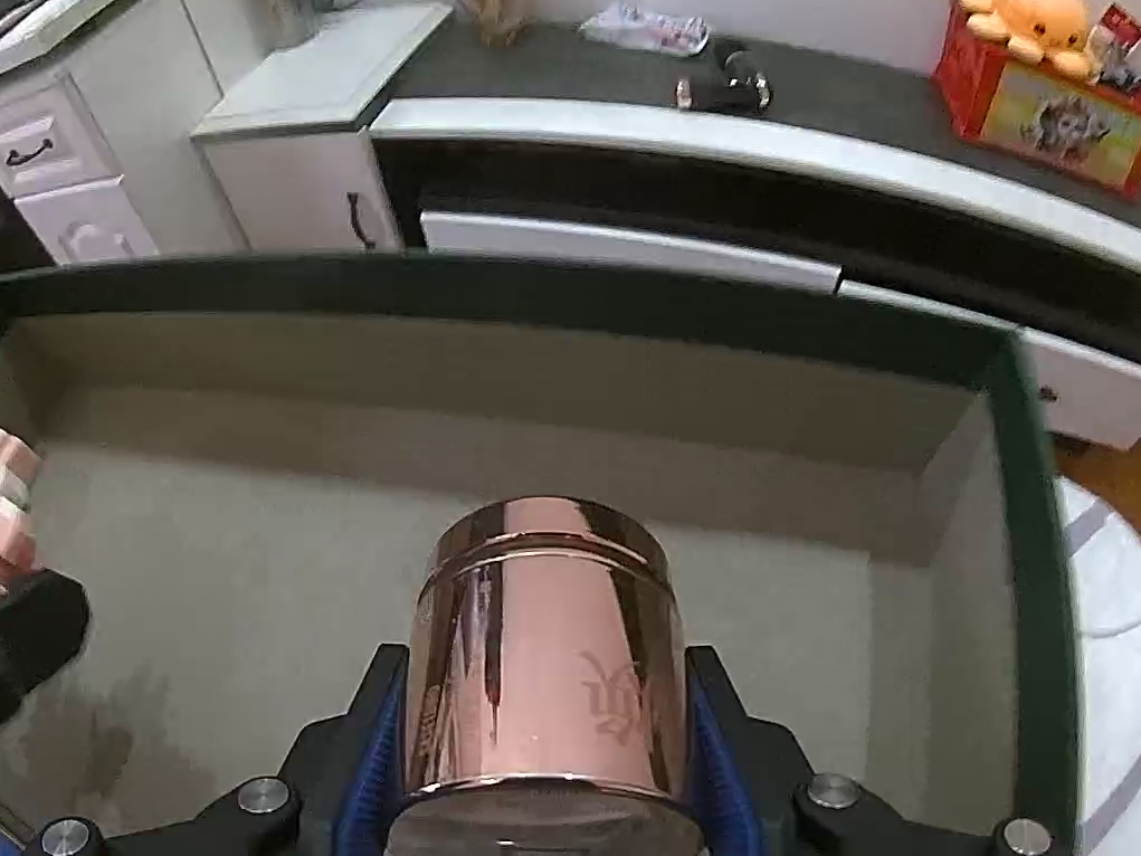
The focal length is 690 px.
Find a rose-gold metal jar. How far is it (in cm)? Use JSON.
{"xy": [544, 739], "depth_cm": 8.5}
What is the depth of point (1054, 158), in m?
0.692
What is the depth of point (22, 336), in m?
0.172
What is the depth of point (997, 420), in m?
0.115
